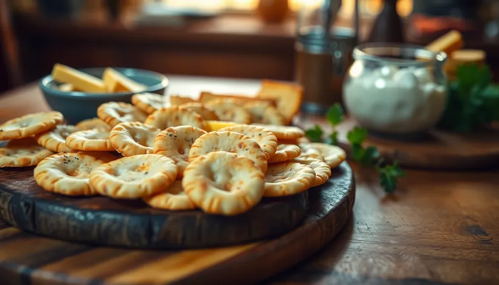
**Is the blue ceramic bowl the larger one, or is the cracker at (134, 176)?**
The blue ceramic bowl.

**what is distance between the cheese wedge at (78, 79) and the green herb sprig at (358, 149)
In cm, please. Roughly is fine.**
27 cm.

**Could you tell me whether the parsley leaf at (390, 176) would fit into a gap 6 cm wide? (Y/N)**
Y.

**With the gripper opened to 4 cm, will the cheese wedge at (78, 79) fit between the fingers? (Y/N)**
Y.

